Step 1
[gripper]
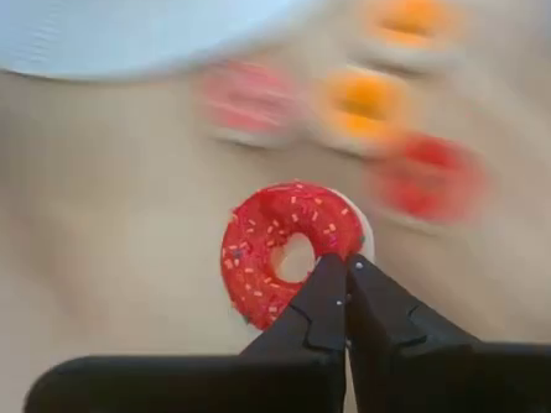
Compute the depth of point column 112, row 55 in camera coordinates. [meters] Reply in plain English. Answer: Looking through the camera, point column 112, row 55 is about 0.254 meters away.
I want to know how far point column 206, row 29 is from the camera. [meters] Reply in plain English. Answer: Point column 206, row 29 appears at a camera distance of 0.251 meters.
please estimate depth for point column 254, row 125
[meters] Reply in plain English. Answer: The depth at point column 254, row 125 is 0.211 meters.
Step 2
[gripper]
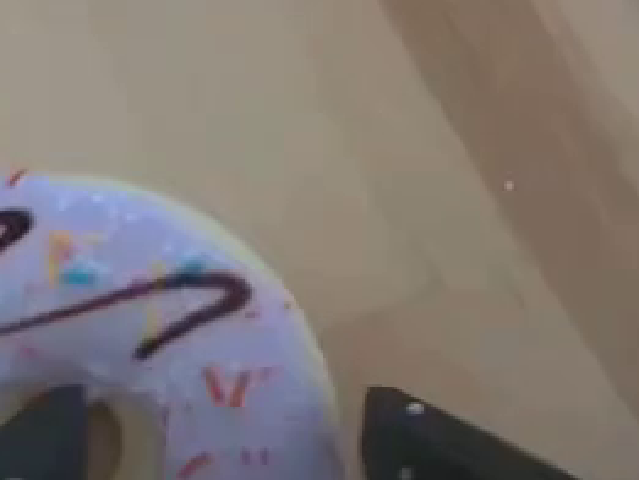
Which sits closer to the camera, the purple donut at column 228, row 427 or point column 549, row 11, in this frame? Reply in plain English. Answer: Comparing the purple donut at column 228, row 427 with point column 549, row 11, the nearer to the camera is the purple donut at column 228, row 427.
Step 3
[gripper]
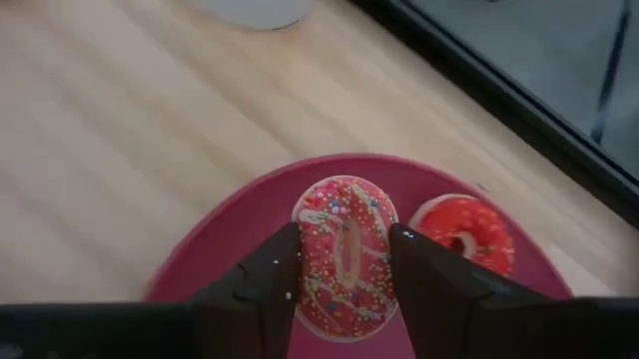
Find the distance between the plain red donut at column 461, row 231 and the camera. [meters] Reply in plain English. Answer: Measured from the camera, the plain red donut at column 461, row 231 is 0.146 meters away.
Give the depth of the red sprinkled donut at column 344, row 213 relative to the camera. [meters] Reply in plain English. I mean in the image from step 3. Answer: Seen from the camera, the red sprinkled donut at column 344, row 213 lies at a depth of 0.105 meters.
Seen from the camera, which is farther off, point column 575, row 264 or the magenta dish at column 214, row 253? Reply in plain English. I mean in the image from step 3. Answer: Of point column 575, row 264 and the magenta dish at column 214, row 253, the more remote from the camera is point column 575, row 264.
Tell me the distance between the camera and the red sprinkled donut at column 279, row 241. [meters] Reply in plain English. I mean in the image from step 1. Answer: The red sprinkled donut at column 279, row 241 is at a depth of 0.123 meters.
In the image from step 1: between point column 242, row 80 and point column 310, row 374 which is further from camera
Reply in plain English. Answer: In terms of distance to the camera, between point column 242, row 80 and point column 310, row 374 the larger belongs to point column 242, row 80.
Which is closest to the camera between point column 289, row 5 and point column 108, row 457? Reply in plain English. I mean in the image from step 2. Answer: Between point column 289, row 5 and point column 108, row 457, the one more in the foreground is point column 108, row 457.
